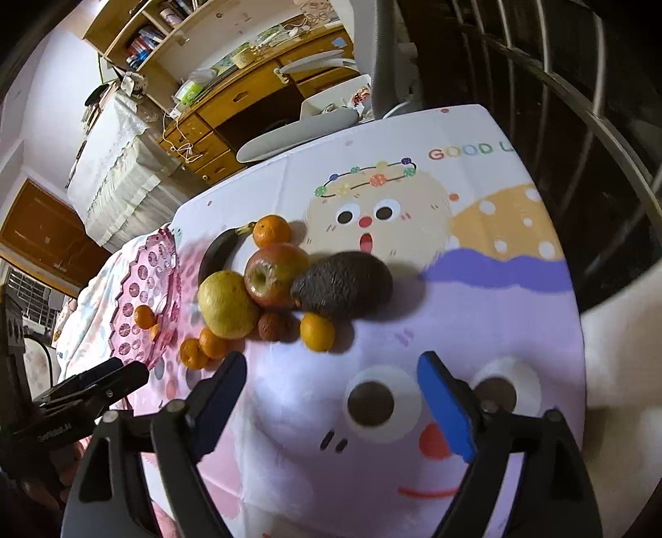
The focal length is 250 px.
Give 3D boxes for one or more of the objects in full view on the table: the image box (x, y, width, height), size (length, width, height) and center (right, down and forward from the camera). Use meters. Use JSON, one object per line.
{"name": "dark avocado", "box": [290, 251, 103, 69], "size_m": [0.078, 0.044, 0.055], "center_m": [0.014, 0.023, 0.208]}

